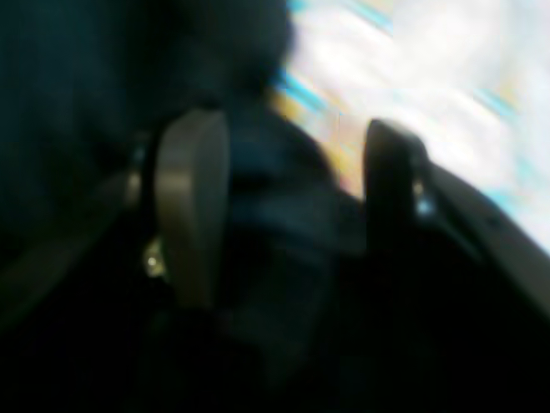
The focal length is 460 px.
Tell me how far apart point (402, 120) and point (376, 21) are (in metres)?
0.03

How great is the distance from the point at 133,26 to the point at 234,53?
0.03 metres

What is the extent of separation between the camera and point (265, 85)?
0.14m

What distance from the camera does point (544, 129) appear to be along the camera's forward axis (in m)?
0.13

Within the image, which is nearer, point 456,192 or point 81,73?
point 456,192

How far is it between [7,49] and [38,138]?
0.099ft

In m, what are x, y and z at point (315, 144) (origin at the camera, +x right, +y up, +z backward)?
(0.012, 0.019, -0.135)

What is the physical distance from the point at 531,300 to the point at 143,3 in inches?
5.16

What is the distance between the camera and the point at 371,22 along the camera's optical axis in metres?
0.14

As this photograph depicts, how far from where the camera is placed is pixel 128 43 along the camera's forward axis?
5.50 inches

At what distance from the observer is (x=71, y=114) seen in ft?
0.47

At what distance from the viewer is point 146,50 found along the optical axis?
139 mm

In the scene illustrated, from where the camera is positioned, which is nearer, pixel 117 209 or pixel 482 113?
pixel 117 209

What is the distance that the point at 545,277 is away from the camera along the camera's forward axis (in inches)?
2.56

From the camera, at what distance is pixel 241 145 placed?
12.9cm

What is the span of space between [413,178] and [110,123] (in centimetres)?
9.7

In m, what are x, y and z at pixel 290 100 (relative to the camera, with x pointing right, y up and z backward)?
(0.005, 0.033, -0.139)

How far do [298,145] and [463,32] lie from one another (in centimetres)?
6.3

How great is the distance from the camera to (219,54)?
13.4 cm

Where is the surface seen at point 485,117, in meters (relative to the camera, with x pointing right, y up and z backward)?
(0.064, 0.027, -0.137)

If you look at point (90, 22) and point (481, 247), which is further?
point (90, 22)
